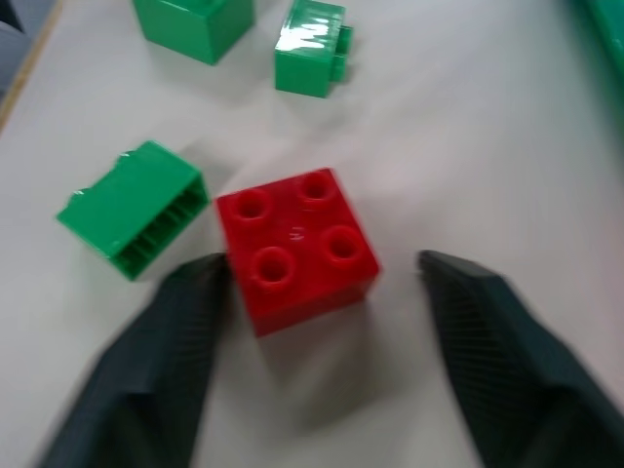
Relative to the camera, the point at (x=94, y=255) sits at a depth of 0.107 meters.
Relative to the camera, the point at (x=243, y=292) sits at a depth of 0.083 meters.
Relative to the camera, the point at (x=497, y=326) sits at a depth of 0.068 meters.
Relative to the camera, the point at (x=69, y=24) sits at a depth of 0.149 meters.
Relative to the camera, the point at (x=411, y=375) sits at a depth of 0.094 meters.
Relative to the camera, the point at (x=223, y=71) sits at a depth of 0.142 meters.
